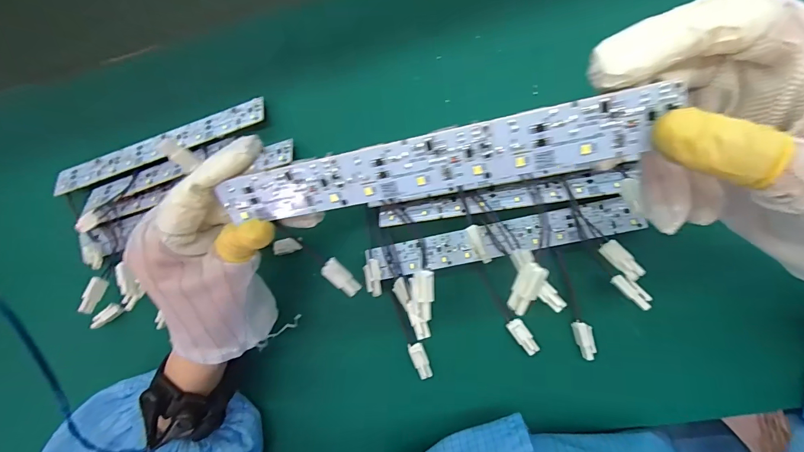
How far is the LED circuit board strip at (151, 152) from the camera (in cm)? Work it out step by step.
Endpoints: (54, 187), (265, 108)
Actual size ≈ 18.5 cm
Size in pixels = √((265 − 54)² + (187 − 108)²) = 225 px
Focal length ≈ 390 px
Distance from the camera = focal length × actual size ÷ size in pixels = 390 × 18.5 ÷ 225 = 32.1 cm
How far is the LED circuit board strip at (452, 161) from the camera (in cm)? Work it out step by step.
Endpoints: (220, 203), (685, 104)
Actual size ≈ 19.8 cm
Size in pixels = √((685 − 220)² + (203 − 104)²) = 475 px
Distance from the camera = focal length × actual size ÷ size in pixels = 390 × 19.8 ÷ 475 = 16.3 cm
